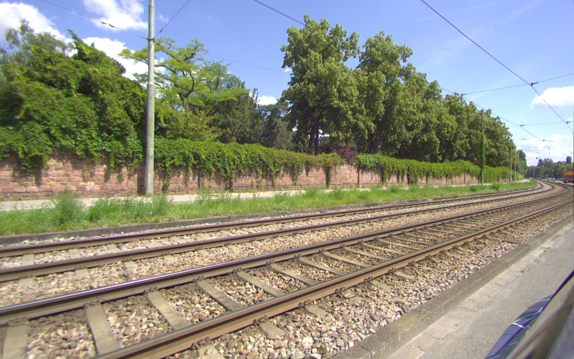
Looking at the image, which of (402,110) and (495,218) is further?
(402,110)

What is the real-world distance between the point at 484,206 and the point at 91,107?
59.8 feet

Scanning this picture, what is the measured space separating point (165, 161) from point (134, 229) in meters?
7.28

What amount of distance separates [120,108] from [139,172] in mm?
2765

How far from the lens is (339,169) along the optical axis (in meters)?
23.6

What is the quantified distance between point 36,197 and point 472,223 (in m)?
15.3

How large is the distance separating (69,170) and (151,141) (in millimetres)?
3252

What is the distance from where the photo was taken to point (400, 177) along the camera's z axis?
101ft

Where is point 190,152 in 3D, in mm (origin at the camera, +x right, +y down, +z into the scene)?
(-4604, -1135, 14826)

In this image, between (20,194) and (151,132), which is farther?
(151,132)

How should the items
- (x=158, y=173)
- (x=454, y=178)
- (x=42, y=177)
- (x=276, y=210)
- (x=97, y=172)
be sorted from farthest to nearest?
1. (x=454, y=178)
2. (x=158, y=173)
3. (x=97, y=172)
4. (x=42, y=177)
5. (x=276, y=210)

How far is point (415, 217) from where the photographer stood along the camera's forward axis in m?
10.5

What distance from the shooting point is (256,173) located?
59.1ft

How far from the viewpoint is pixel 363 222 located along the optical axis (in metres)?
9.30

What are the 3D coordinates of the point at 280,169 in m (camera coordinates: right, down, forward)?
(-0.16, -0.39, 19.23)

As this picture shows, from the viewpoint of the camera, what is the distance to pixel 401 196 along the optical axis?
1622 cm

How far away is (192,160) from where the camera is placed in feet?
48.8

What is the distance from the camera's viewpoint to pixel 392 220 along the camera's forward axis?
385 inches

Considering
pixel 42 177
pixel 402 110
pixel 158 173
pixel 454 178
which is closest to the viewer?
pixel 42 177

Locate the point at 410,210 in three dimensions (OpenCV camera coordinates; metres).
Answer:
(5.54, 1.43, 12.92)

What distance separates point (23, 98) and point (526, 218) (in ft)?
59.2

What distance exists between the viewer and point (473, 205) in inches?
579

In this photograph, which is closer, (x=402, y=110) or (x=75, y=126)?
(x=75, y=126)
